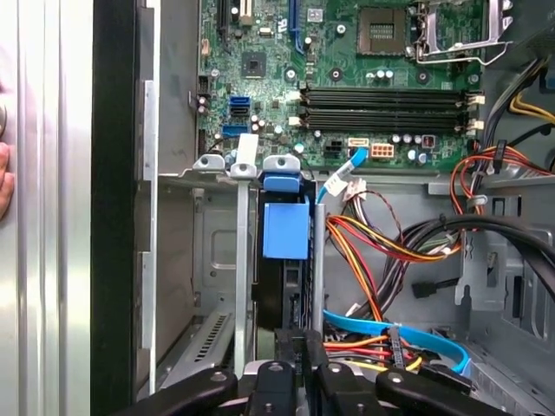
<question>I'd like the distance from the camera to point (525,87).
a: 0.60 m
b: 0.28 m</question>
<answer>b</answer>
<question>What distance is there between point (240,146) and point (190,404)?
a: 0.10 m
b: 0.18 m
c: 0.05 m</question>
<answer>b</answer>
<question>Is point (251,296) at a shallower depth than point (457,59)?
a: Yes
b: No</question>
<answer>a</answer>
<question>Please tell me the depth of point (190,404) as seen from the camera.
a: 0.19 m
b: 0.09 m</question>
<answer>b</answer>
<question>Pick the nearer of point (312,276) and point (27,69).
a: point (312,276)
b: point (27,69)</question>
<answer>a</answer>
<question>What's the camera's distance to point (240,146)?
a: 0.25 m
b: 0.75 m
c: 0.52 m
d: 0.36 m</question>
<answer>a</answer>
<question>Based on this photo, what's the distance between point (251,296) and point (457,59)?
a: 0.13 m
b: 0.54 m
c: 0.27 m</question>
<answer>c</answer>
